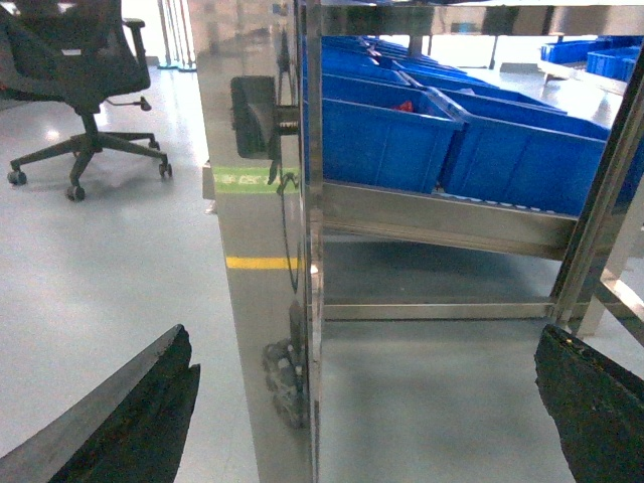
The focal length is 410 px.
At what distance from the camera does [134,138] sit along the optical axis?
6.464 feet

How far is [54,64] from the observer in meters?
1.386

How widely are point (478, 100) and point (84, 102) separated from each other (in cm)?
136.8

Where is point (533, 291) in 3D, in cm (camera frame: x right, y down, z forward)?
(54.9, 11.1, 109.3)

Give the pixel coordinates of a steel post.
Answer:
(264, 201)

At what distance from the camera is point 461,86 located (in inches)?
59.07

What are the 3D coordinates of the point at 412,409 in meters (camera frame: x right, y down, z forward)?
(0.153, 0.298, 0.758)

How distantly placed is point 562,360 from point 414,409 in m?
0.731

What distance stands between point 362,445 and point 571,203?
691mm

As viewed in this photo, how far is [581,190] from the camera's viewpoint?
2.923 feet

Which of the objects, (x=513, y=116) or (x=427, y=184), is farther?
(x=513, y=116)

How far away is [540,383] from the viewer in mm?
99

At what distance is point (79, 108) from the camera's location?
1.502 metres

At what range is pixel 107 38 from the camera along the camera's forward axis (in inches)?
58.96

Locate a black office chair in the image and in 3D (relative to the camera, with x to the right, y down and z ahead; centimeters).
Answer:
(86, 60), at (-85.9, -66.9, 142.1)

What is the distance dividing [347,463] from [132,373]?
26.57 inches

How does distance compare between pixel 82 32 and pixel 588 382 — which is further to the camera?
pixel 82 32

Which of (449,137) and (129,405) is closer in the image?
(129,405)

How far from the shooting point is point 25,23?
1365 millimetres
